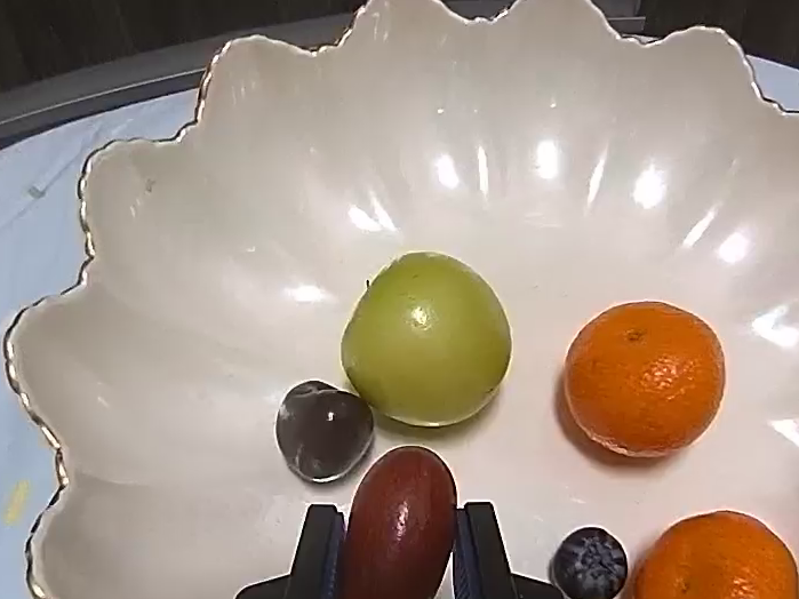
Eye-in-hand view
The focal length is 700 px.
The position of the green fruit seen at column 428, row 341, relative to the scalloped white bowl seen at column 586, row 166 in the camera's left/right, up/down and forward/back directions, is 6.4 cm to the left, 6.8 cm down and 7.1 cm back.
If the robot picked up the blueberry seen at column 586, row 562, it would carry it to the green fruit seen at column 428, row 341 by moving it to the left in the frame.
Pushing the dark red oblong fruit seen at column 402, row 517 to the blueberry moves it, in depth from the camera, farther
